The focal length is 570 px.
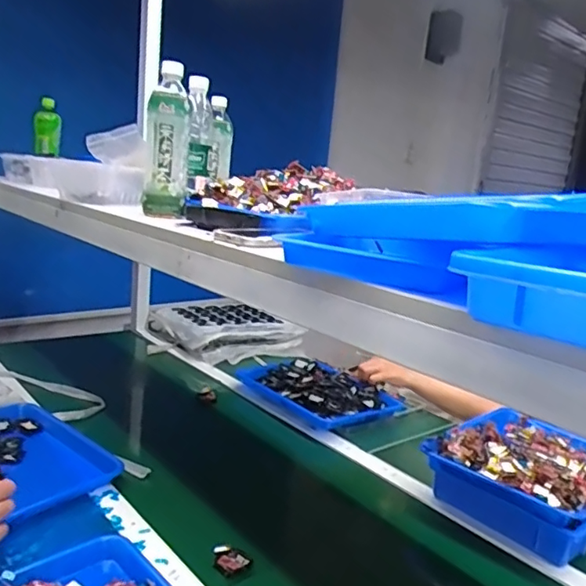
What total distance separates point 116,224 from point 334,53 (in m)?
1.556

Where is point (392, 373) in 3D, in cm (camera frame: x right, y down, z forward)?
(21.7, 17.5, 123.3)

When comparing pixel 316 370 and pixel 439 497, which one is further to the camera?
pixel 316 370

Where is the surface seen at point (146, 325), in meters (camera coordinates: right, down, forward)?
(-0.432, 0.096, 1.667)

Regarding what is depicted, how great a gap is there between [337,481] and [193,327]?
1.799 feet

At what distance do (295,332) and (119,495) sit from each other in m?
0.806

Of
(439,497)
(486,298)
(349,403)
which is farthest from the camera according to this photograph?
(349,403)

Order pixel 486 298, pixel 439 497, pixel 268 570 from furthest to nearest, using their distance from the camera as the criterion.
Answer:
pixel 439 497
pixel 268 570
pixel 486 298

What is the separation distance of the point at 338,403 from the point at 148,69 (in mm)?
948

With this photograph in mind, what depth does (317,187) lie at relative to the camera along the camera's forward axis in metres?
0.837

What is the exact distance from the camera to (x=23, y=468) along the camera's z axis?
90.7 cm

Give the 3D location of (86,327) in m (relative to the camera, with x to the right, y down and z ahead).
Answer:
(-0.807, 0.136, 2.219)

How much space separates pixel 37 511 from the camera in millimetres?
781

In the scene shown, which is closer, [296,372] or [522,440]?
[522,440]

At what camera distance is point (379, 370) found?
1.235 meters

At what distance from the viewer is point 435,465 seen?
873 millimetres

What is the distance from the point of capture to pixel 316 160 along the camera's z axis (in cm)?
237.2

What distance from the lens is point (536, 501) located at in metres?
0.756

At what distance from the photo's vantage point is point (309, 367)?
134.3 centimetres

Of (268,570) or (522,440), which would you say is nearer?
(268,570)

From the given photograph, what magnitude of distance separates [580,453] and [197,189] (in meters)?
0.785

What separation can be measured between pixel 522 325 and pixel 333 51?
7.383 feet

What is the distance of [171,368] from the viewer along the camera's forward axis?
1.526 m
